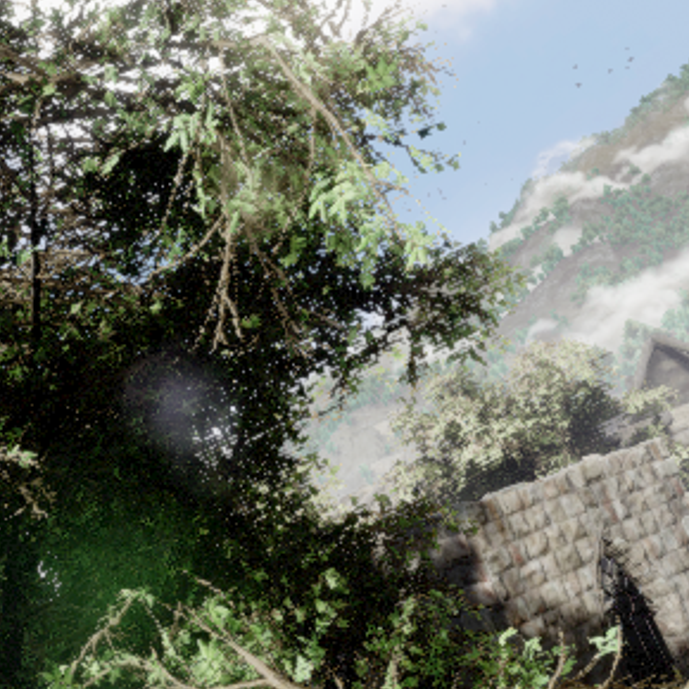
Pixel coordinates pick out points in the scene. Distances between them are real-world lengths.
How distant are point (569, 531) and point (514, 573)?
1.72m

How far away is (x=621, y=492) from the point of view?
16.6m

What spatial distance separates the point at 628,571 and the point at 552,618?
2537mm

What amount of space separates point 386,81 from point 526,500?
1373cm

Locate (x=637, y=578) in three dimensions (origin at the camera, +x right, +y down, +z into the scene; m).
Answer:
(5.37, 4.36, 16.07)

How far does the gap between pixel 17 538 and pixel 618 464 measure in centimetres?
1446

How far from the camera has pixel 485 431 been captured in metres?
24.8

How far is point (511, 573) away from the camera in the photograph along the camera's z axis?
46.7 feet

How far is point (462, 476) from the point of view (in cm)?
2594

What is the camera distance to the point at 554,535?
15.1 m

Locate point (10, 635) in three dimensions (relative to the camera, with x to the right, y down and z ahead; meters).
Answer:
(-2.16, 1.85, 4.73)

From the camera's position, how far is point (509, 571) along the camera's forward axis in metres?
14.2

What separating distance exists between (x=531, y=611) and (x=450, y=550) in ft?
5.23

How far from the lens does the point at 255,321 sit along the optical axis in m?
5.22

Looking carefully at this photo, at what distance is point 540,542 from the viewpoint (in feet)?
48.8

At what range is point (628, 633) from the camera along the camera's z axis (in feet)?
61.9

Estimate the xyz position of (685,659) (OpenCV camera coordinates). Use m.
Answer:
(6.07, 5.71, 15.85)
